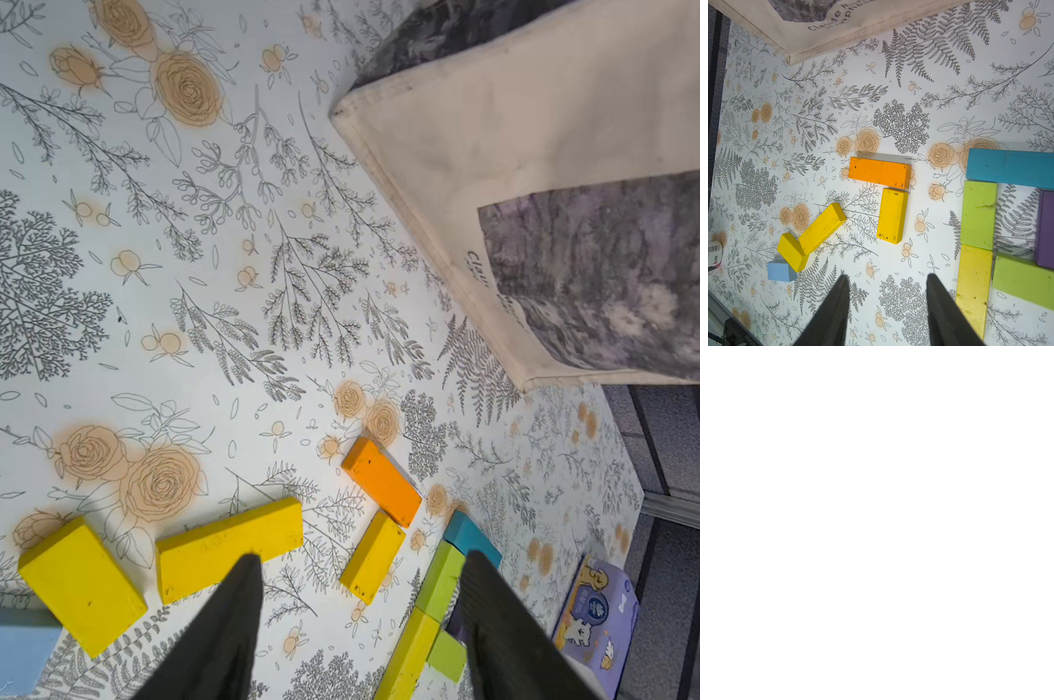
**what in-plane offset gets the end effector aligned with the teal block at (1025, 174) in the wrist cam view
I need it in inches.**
4.9 inches to the right / 0.4 inches up

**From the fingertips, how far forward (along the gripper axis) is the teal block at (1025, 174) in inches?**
3.7 inches

